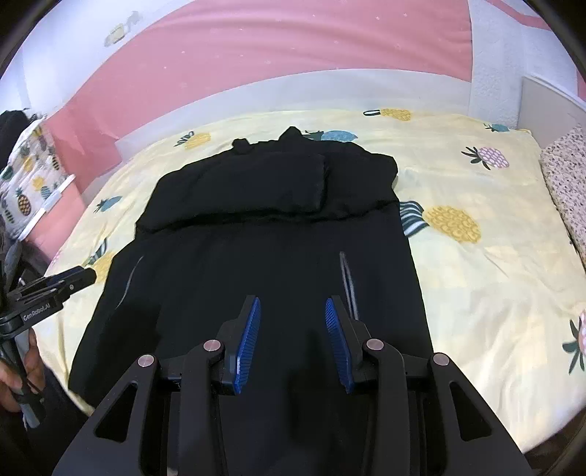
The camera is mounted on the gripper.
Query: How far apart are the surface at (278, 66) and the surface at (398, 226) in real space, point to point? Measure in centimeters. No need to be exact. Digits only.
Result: 70
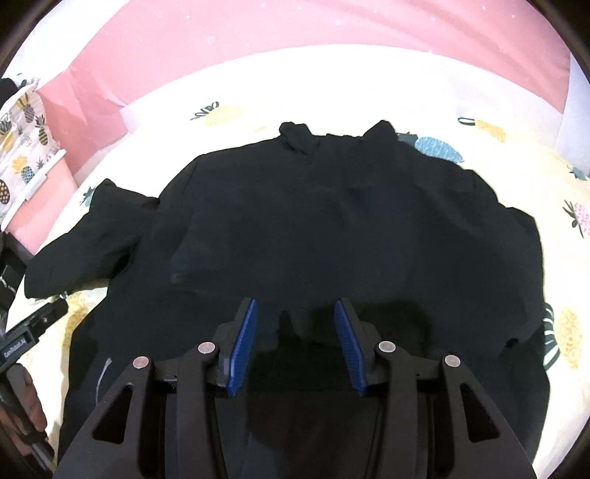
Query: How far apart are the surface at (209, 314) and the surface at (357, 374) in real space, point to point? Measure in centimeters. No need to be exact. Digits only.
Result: 14
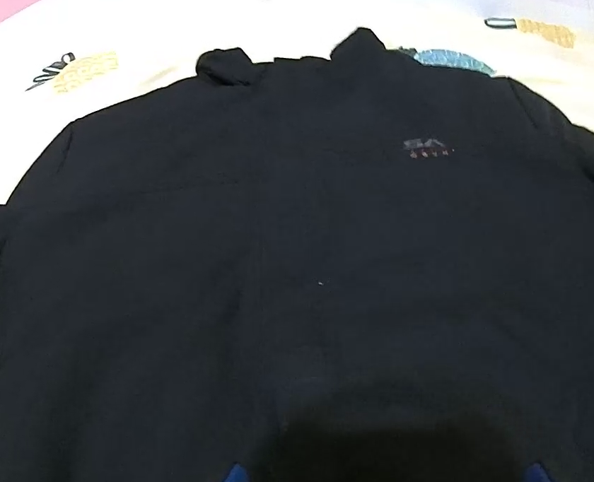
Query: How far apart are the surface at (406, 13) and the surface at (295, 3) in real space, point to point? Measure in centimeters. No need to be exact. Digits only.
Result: 18
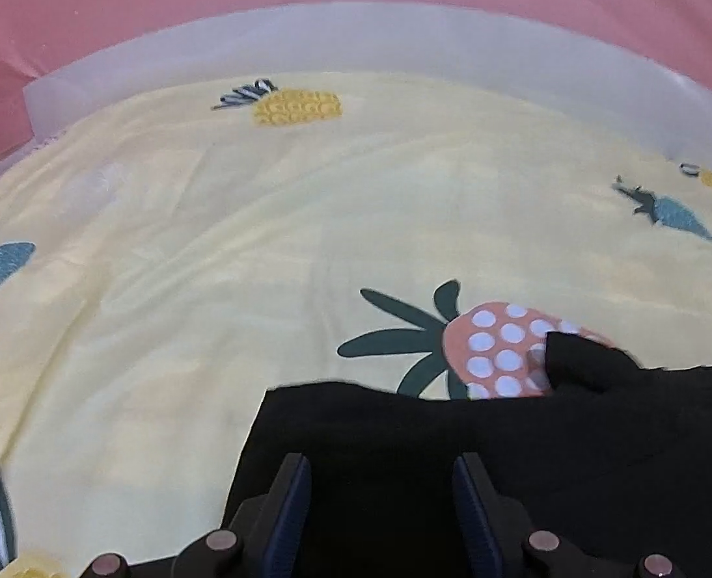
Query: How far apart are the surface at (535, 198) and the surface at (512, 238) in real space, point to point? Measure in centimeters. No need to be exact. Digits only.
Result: 8
